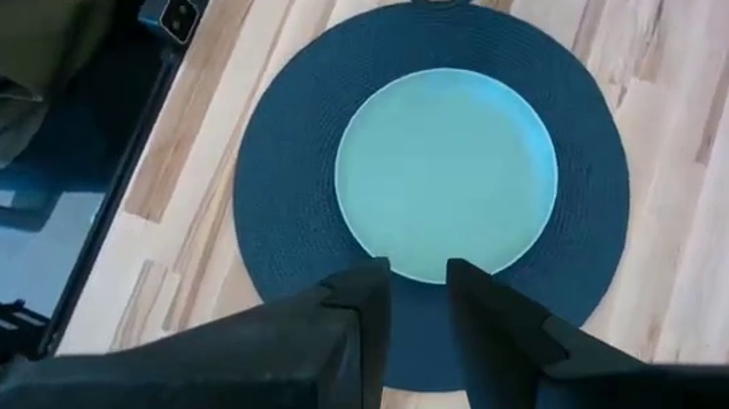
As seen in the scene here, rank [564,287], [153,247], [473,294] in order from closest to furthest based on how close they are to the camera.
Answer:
[473,294] → [564,287] → [153,247]

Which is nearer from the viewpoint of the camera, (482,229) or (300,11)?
(482,229)

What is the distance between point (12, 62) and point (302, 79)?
402 mm

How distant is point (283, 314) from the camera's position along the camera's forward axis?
0.066 metres

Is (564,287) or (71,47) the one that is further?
(71,47)

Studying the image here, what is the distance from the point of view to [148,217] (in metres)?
0.454

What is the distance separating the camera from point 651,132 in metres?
0.402

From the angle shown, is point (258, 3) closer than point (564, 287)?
No

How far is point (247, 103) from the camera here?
0.459m

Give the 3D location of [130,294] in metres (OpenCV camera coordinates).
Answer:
(-0.235, 0.091, 0.445)

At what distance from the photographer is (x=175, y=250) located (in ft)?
1.461

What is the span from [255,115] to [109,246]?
20.2 centimetres

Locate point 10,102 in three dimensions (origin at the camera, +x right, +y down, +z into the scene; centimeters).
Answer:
(-48.0, -13.8, 60.2)

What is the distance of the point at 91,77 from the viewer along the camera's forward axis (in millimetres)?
635

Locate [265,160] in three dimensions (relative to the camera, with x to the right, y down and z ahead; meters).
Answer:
(-0.100, -0.045, 0.444)

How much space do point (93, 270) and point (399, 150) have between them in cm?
33.6

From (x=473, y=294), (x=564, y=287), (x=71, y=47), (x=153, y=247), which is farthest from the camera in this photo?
(x=71, y=47)

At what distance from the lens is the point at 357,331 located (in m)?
0.069

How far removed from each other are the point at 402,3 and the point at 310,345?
46.1 cm

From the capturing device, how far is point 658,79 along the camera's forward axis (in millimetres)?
409

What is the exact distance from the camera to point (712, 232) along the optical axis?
38.2cm

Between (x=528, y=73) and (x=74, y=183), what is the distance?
0.639 metres

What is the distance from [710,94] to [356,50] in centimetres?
34.9
